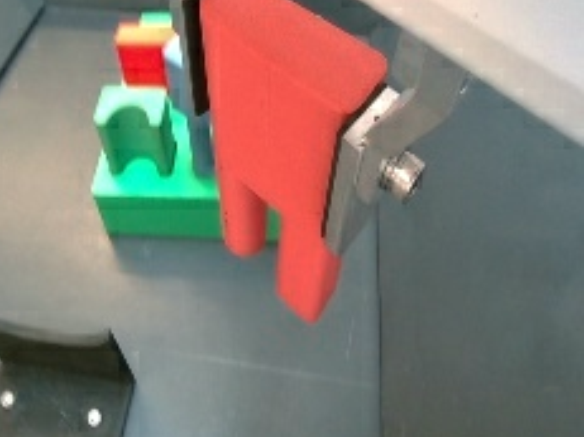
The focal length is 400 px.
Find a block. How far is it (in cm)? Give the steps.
Position in the image: (130, 122)
Edges: (97, 131), (170, 131)
Apparent span = 170 - 97 = 73 px
True span: about 6.4 cm
Distance from the camera = focal length * true span / apparent span = 400 * 6.4 / 73 = 35.1 cm
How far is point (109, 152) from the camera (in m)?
0.364
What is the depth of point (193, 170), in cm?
38.3
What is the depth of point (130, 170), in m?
0.383
